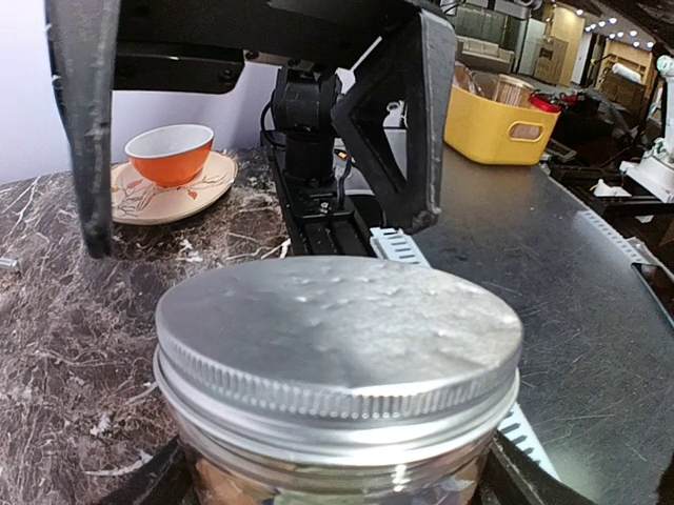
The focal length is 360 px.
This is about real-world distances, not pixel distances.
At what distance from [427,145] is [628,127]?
4745 mm

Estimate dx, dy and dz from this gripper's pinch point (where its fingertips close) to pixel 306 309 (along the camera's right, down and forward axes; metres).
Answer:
(-0.007, -0.043, -0.023)

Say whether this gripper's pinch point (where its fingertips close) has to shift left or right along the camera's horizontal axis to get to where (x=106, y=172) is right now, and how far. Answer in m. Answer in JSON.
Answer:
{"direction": "left", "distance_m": 0.047}

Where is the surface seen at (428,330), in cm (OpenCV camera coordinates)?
(1.8, 1.4, 6.2)

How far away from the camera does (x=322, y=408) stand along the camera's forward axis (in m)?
0.043

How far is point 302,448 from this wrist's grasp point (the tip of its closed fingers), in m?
0.056

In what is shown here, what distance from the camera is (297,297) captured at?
2.98 inches

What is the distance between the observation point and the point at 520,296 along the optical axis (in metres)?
0.323

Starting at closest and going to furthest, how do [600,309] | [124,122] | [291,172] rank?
[600,309] < [291,172] < [124,122]

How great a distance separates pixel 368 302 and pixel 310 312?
14 mm

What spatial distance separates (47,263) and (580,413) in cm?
53.1

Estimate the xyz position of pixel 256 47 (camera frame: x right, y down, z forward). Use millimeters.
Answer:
(-27, -78, 119)

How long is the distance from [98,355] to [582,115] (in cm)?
394.6

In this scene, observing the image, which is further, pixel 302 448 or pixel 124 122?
pixel 124 122

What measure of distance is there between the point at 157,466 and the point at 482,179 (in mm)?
563

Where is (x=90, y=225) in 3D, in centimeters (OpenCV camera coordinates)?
(-4.8, -0.6, 6.2)

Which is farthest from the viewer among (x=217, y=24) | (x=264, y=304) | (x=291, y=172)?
(x=291, y=172)

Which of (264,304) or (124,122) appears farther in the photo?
(124,122)

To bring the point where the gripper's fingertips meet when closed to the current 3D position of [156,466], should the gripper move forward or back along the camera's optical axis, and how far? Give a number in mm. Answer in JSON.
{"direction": "back", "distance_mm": 24}

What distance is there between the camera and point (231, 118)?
59.7 cm

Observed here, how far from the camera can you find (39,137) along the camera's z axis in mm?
503

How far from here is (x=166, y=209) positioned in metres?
0.387

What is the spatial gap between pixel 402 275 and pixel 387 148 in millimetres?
67

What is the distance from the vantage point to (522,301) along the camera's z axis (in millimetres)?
317

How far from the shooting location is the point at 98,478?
0.167m

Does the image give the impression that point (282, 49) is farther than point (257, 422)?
Yes

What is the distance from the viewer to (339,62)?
136mm
